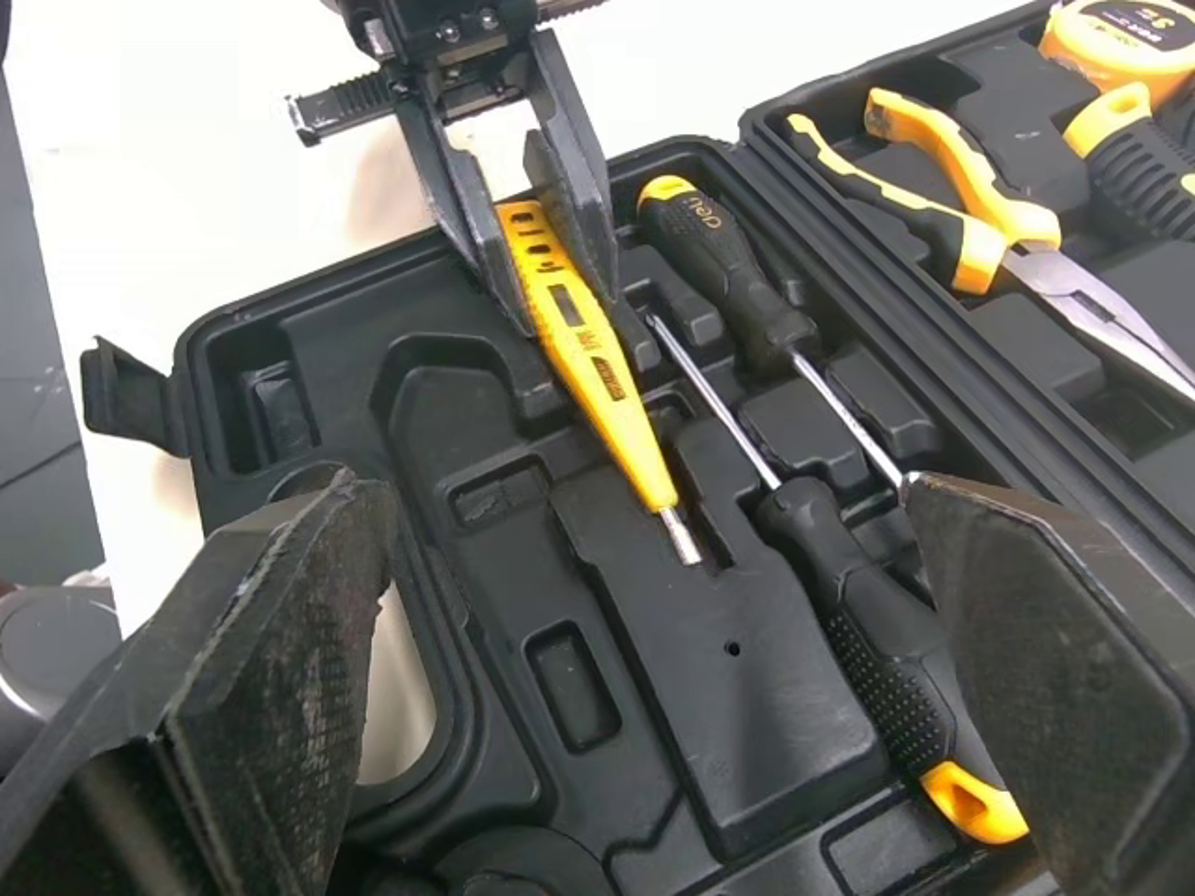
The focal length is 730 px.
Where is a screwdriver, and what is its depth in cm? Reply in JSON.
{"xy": [579, 340], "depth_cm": 19.7}
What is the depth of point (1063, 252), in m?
0.223
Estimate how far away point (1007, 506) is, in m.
0.078
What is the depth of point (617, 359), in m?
0.195
